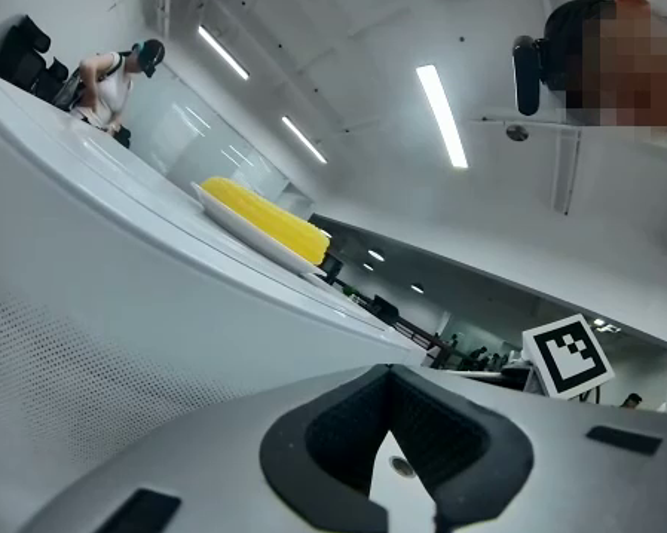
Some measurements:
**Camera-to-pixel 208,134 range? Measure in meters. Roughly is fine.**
4.1

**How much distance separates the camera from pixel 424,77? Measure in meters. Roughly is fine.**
1.4

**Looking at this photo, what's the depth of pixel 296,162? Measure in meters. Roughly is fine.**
5.3

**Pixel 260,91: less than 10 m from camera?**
yes

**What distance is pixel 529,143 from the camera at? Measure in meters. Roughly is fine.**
1.8

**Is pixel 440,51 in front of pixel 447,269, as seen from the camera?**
yes

